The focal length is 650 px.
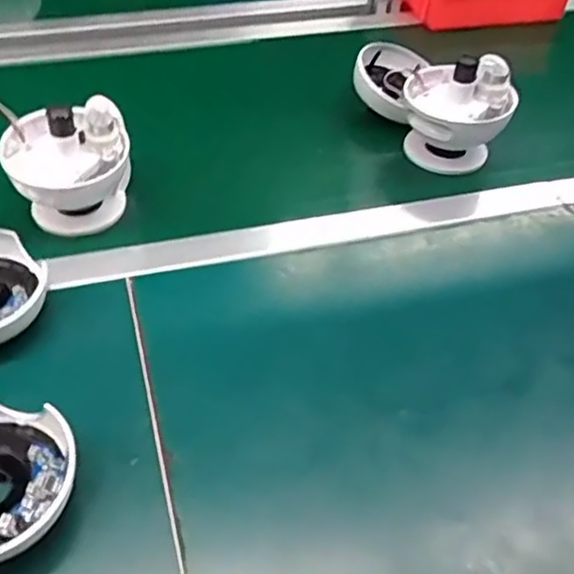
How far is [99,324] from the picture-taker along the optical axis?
55.8 centimetres

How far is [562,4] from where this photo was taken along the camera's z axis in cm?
102.1

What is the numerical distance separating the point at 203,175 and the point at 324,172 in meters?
0.22

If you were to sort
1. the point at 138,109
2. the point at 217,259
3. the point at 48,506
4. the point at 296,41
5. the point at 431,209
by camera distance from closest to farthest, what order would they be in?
the point at 48,506, the point at 217,259, the point at 431,209, the point at 296,41, the point at 138,109

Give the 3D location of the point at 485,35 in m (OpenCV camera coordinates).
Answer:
(0.305, -0.388, 1.021)

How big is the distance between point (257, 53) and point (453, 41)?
1.015ft

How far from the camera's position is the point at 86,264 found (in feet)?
1.92

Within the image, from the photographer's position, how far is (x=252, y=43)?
3.071ft

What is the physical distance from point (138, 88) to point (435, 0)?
0.47m

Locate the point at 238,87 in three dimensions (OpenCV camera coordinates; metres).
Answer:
(-0.076, -0.311, 1.006)

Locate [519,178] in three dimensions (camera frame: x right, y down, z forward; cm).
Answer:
(26.6, -12.5, 75.9)

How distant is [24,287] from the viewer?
1.766 ft

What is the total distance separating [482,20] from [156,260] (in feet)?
2.31

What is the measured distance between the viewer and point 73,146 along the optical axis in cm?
60.4

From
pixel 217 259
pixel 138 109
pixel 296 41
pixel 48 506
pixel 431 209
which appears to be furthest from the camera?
pixel 138 109

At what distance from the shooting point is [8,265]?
0.57 m

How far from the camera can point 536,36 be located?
1.04 m

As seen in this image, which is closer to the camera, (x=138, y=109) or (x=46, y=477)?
(x=46, y=477)

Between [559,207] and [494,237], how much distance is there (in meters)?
0.09

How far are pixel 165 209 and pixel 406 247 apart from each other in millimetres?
695

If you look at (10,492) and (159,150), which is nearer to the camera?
(10,492)

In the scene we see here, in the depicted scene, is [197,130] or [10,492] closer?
[10,492]

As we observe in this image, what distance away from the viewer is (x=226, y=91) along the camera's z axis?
3.326ft
